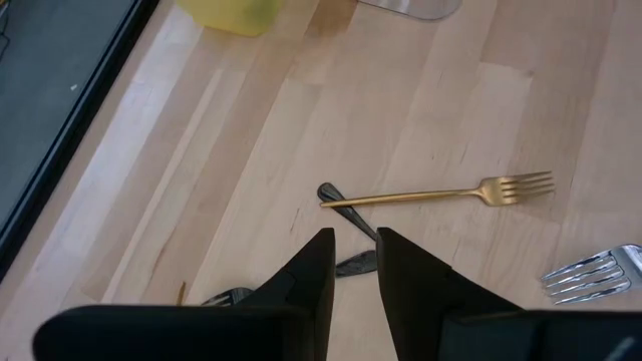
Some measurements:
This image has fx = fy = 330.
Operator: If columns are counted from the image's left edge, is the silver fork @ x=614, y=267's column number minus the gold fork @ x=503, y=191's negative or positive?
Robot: positive
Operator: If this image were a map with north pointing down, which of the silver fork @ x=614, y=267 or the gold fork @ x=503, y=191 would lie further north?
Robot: the silver fork
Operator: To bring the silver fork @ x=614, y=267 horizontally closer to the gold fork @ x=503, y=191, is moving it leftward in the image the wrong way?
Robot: no
